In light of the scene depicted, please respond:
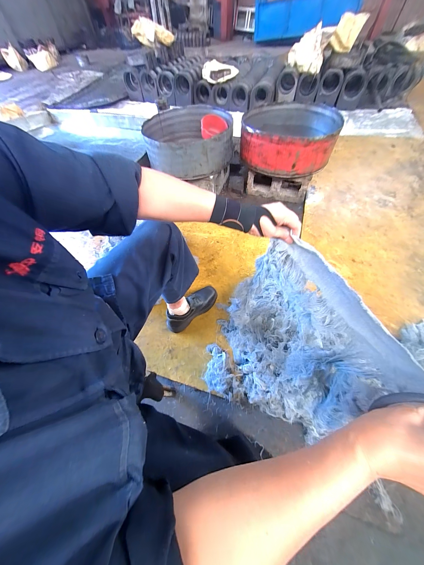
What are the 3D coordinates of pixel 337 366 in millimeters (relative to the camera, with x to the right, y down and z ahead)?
(249, 166, 389)

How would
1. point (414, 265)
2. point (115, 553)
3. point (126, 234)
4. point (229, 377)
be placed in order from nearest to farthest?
point (115, 553), point (126, 234), point (229, 377), point (414, 265)

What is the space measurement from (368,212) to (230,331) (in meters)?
1.135

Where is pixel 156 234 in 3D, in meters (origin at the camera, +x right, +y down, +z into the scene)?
(-0.146, -0.125, 0.513)

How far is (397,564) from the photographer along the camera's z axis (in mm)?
508

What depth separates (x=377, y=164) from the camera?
144.0cm

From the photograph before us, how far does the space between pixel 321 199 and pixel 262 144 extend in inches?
20.91

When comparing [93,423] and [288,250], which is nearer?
[93,423]

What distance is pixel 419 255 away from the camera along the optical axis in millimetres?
1016

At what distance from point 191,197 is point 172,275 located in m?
0.284

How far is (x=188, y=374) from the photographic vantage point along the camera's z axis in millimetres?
756

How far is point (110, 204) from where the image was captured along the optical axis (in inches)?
11.03

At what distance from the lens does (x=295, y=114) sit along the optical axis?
1260 millimetres

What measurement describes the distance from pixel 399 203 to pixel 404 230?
0.808 feet

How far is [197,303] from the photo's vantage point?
842 millimetres

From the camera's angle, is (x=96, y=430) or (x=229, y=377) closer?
(x=96, y=430)

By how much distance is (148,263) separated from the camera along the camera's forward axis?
50.0 cm

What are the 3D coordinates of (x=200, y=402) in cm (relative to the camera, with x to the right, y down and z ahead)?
(-4.1, 44.2, 72.4)

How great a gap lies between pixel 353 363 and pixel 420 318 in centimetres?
80.8

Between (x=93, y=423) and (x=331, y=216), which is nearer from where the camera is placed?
(x=93, y=423)

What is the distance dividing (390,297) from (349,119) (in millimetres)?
1903

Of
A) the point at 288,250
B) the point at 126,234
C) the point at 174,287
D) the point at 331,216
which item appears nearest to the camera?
the point at 126,234

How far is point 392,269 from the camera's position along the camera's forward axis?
38.61 inches
